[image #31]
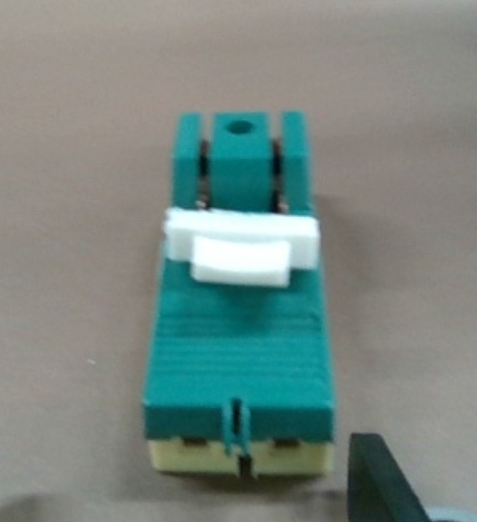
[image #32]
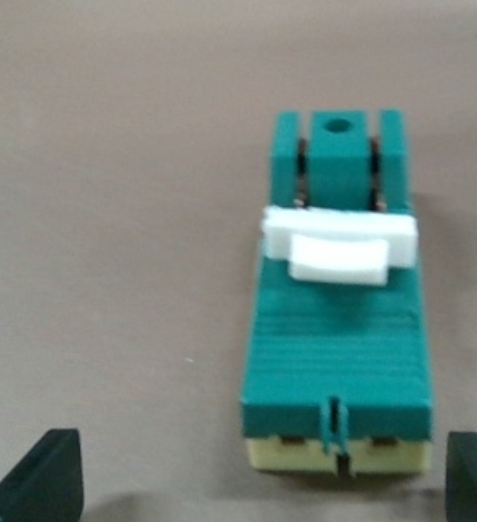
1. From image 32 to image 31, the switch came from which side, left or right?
Right
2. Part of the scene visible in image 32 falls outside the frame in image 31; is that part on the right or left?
Left
